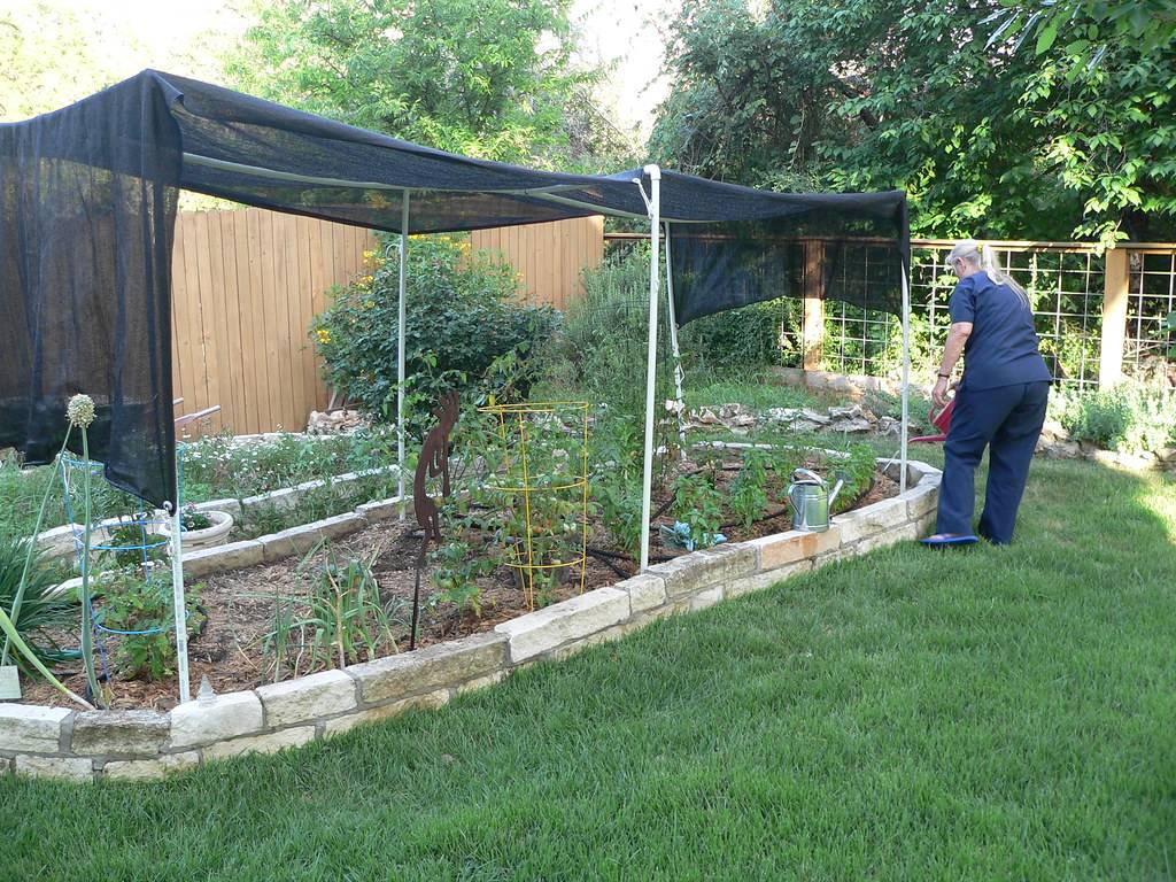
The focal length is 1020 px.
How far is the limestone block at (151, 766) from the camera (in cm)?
323.6
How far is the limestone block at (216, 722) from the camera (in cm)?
331.2
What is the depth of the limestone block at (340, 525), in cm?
577.0
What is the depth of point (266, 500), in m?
6.164
